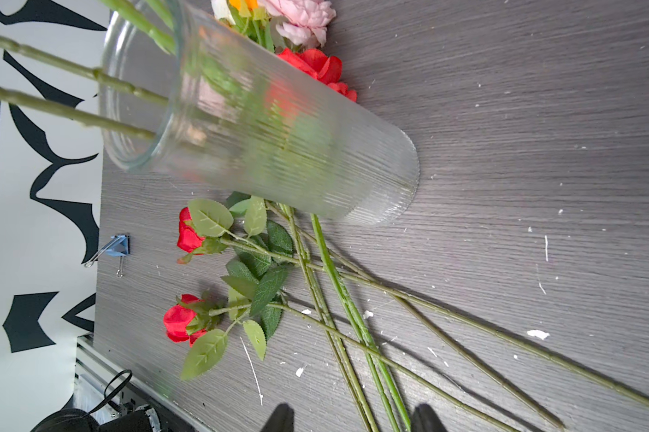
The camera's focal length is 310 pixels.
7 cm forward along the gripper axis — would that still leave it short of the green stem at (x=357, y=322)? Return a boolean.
True
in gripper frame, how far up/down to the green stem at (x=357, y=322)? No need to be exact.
Down: 0.10 m
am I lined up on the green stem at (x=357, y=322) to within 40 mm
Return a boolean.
False
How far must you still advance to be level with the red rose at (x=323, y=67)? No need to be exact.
About 0.24 m
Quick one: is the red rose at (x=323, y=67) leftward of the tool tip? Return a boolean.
True
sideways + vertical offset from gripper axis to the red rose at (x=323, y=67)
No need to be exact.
Left: 0.03 m, up: 0.09 m
